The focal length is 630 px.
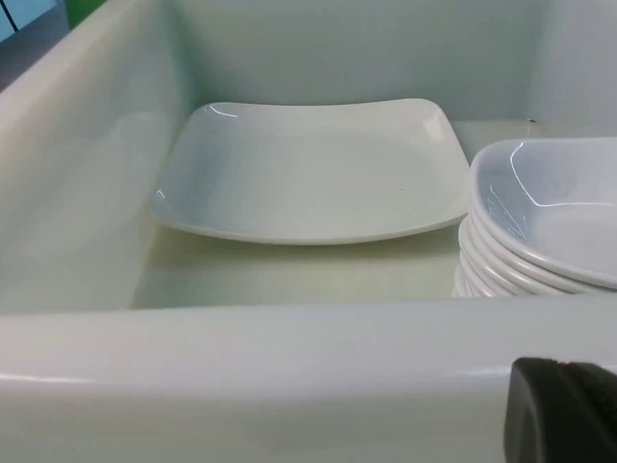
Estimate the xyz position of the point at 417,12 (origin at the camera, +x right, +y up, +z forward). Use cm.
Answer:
(9.7, 19.5, 56.4)

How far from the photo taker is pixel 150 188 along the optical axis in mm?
450

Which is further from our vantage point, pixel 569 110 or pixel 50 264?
pixel 569 110

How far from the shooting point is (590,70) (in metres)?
0.497

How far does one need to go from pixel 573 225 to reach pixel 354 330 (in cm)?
17.5

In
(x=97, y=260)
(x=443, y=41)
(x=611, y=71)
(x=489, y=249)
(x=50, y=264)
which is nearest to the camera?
(x=489, y=249)

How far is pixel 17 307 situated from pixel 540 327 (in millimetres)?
212

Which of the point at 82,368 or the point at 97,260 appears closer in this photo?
the point at 82,368

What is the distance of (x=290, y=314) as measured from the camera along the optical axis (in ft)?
0.518

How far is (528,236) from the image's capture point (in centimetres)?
27.9

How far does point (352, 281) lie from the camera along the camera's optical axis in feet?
1.302

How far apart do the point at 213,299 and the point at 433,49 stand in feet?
1.084

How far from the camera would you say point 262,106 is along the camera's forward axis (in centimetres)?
58.8

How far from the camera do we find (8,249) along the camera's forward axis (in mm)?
264

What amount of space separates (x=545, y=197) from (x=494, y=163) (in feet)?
0.100

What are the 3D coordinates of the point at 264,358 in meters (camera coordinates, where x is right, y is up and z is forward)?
(-0.010, -0.030, 0.150)

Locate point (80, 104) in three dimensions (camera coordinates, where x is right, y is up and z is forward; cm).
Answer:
(-12.6, 7.0, 35.4)

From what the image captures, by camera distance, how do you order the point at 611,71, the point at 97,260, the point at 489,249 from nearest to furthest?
the point at 489,249
the point at 97,260
the point at 611,71

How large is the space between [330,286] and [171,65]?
0.264m

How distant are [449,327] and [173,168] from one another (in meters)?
0.366

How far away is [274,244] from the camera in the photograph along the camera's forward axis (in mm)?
425

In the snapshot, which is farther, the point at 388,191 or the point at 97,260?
the point at 388,191

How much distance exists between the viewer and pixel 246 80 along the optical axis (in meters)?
0.592
